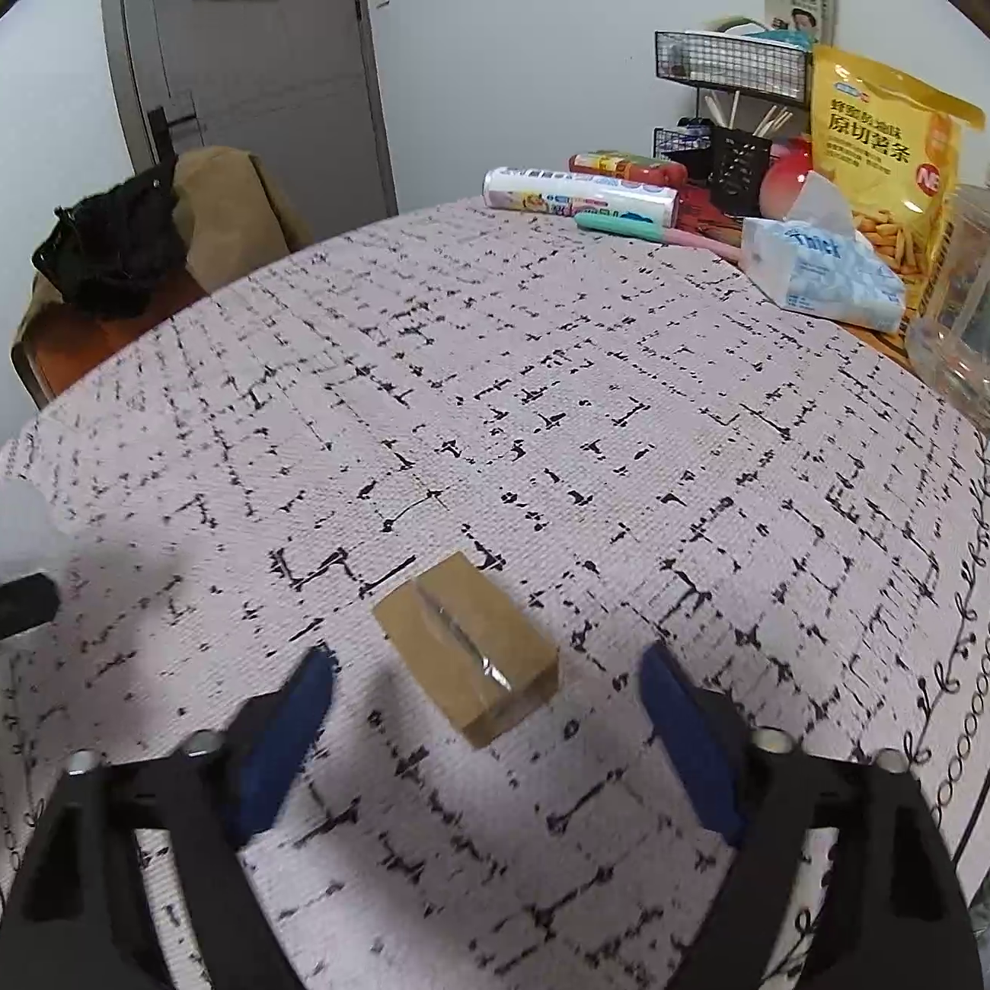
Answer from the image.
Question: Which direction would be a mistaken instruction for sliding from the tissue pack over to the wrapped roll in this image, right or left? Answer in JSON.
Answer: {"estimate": "right"}

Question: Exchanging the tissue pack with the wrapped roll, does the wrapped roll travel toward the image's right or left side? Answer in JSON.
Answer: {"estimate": "right"}

